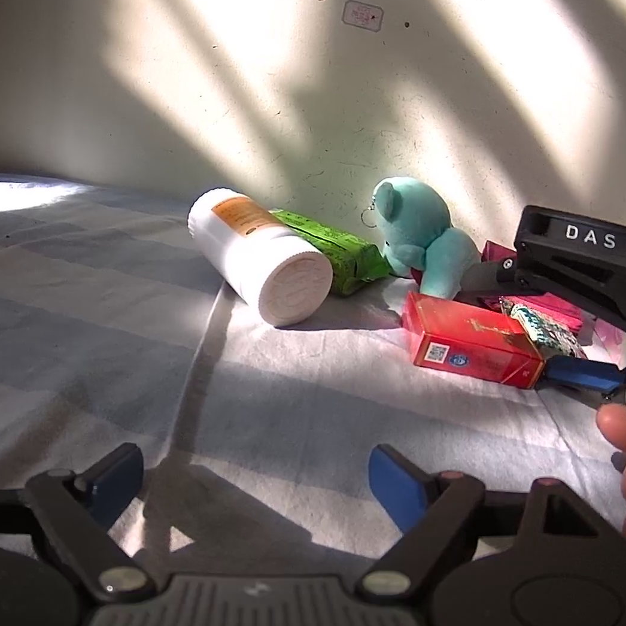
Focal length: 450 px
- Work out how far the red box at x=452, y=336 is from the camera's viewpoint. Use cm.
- 23.5 centimeters
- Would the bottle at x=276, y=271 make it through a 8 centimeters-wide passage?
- yes
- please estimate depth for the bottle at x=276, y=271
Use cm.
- 23.4 centimeters
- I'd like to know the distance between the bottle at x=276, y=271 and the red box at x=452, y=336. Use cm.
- 10.6 centimeters
